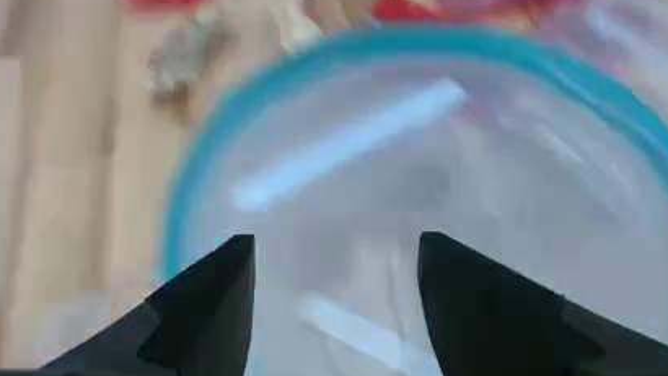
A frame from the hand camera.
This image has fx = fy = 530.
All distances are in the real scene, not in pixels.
[request] What's the as-the-crow-flies distance from the spot at pixel (631, 350) to the spot at pixel (214, 179)?
[reply] Best guess: 21.4 cm.
[request] What's the as-the-crow-flies distance from the spot at pixel (21, 220) to the spot at pixel (209, 38)?
[reply] Best guess: 14.6 cm.
[request] What's the as-the-crow-flies distance from the spot at pixel (235, 69) to the spot at pixel (608, 288)?
[reply] Best guess: 21.5 cm.
[request] Can you tell me whether the spot at pixel (559, 371) or the spot at pixel (21, 220) is closer to the camera?
[reply] The spot at pixel (559, 371), by the look of it.
[request] Can you tell how far the spot at pixel (608, 288) is from the camera?
[reply] 21.8 cm from the camera.
[request] When you look at this photo, can you tell me which of the two, the spot at pixel (214, 179) or the spot at pixel (235, 69), is positioned farther away from the camera that took it?
[reply] The spot at pixel (235, 69) sits farther back.
[request] Tell me how far into the scene the spot at pixel (631, 350) sits, measured from the camera.
[reply] 6.4 cm from the camera.
[request] What's the z-distance of the spot at pixel (209, 38) from the camera?
[reply] Maybe 30.9 cm.
